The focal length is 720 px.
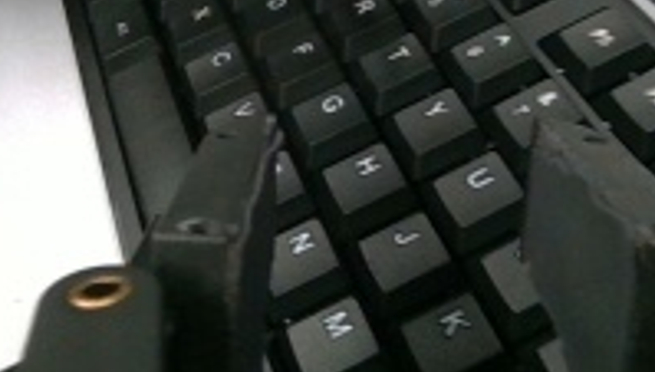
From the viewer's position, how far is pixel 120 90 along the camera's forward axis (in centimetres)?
18.3

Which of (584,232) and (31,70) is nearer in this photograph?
(584,232)

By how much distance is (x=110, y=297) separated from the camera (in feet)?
0.228

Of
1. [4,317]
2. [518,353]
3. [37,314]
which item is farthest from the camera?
[4,317]

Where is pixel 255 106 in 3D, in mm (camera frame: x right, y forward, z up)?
(-17, 168, 19)

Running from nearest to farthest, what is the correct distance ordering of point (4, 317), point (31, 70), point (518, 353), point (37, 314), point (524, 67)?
point (37, 314) → point (518, 353) → point (524, 67) → point (4, 317) → point (31, 70)

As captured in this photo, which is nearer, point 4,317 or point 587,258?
point 587,258

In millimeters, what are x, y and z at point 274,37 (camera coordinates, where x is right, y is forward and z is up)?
(-13, 178, 37)

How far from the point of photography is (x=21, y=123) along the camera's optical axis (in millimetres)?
209

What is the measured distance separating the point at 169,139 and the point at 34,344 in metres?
0.111

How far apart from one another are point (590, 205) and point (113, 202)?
0.122 metres

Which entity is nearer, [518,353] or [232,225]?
[232,225]

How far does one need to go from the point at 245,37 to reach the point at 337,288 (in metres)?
0.077

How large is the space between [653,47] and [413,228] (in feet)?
0.215

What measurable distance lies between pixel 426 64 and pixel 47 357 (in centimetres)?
11.7

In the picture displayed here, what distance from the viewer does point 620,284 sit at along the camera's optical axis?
72 mm

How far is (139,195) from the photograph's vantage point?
0.546ft

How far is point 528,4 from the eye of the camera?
167mm

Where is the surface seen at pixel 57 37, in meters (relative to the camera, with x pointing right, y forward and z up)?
(-0.086, 0.224, 0.047)

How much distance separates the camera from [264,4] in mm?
185

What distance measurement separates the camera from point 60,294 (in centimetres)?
7.0

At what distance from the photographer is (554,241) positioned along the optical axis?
0.088 m
